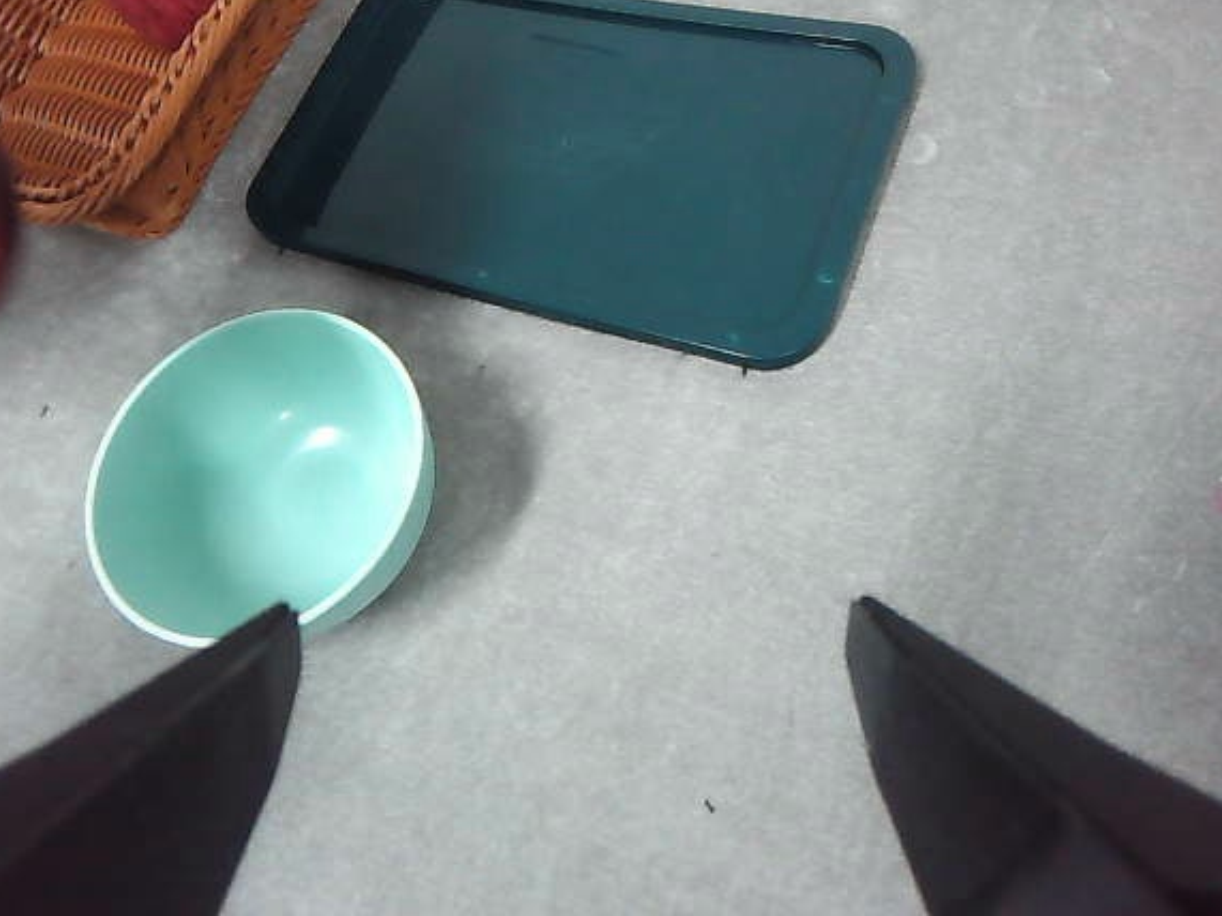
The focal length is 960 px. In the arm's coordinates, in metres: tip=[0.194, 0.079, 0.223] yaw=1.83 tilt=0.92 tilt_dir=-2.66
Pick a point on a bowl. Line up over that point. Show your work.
Bowl: at (260, 471)
Going straight down, the gripper lands at: (747, 818)
Gap right in the picture ≈ -0.180 m
Gap up in the picture ≈ 0.128 m
Picture right, in the arm's axes = (cos(yaw), sin(yaw)) = (cos(1.83), sin(1.83)) = (-0.256, 0.967)
Picture up, in the arm's axes = (-sin(yaw), cos(yaw)) = (-0.967, -0.256)
Move = gap right × picture right + gap up × picture up = -0.180 × (-0.256, 0.967) + 0.128 × (-0.967, -0.256) = (-0.078, -0.207) m
New position = tip + move = (0.194, 0.079) + (-0.078, -0.207) = (0.116, -0.128) m
Length of the move = √((-0.078)² + (-0.207)²) = 0.221 m
Lined up before the move (within 0.02 m)? 0.221 ≥ 0.02, so no
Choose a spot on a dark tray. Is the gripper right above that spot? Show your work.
Dark tray: at (589, 155)
Going straight down, the gripper lands at: (747, 818)
Gap right in the picture ≈ -0.045 m
Gap up in the picture ≈ 0.261 m
Picture right, in the arm's axes = (cos(yaw), sin(yaw)) = (cos(1.83), sin(1.83)) = (-0.256, 0.967)
Picture up, in the arm's axes = (-sin(yaw), cos(yaw)) = (-0.967, -0.256)
Move = gap right × picture right + gap up × picture up = -0.045 × (-0.256, 0.967) + 0.261 × (-0.967, -0.256) = (-0.241, -0.110) m
New position = tip + move = (0.194, 0.079) + (-0.241, -0.110) = (-0.047, -0.031) m
Length of the move = √((-0.241)² + (-0.110)²) = 0.265 m
Lined up (within 0.02 m)? 0.265 ≥ 0.02, so no
